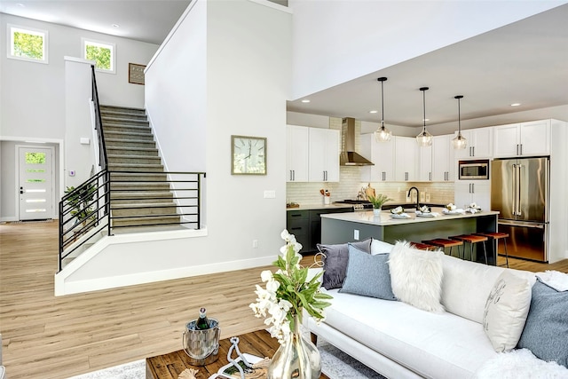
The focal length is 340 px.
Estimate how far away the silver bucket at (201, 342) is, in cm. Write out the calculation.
Edges: (196, 320), (196, 366)
Real size ~ 23.7 cm
Apparent size = 366 - 320 = 46 px
Distance from the camera = focal length * real size / apparent size = 340 * 23.7 / 46 = 175.2 cm
